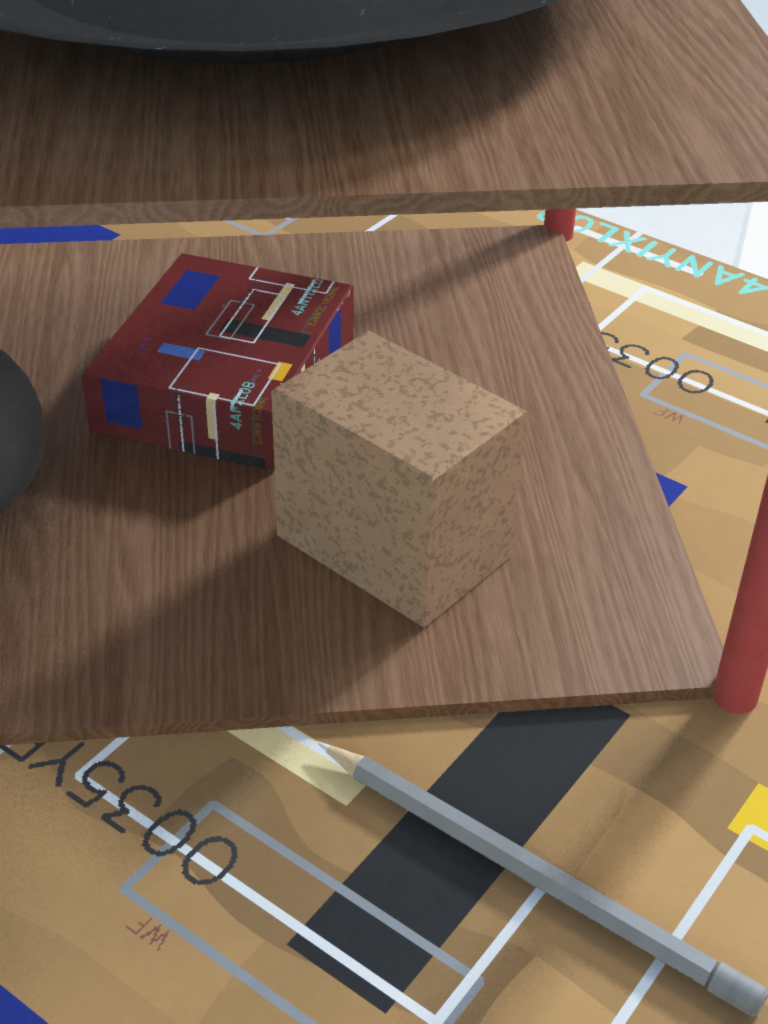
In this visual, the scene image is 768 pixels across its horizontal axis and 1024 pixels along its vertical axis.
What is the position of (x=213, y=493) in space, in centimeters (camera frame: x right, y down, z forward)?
(-6.0, -0.6, 50.0)

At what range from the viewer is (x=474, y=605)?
1.511 feet

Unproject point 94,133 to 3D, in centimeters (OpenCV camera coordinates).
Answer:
(-6.8, -8.8, 33.4)

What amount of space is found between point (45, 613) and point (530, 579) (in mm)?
157

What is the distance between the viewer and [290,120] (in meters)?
0.341

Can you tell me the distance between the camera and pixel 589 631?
45.3 centimetres

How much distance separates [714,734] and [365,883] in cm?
11.7

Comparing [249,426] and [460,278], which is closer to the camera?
[249,426]

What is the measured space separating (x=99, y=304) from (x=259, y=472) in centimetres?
13.0

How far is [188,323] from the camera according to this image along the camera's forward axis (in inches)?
20.97

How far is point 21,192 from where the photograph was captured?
0.312 metres

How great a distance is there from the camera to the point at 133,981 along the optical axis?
1.191 ft

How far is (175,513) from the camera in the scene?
1.613ft

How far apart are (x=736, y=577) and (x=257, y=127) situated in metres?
0.235

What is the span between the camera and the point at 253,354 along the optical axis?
518 mm

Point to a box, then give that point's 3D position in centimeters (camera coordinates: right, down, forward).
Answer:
[397, 474], at (0.4, -1.1, 42.1)

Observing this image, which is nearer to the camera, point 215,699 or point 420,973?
point 420,973

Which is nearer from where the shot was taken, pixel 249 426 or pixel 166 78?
pixel 166 78
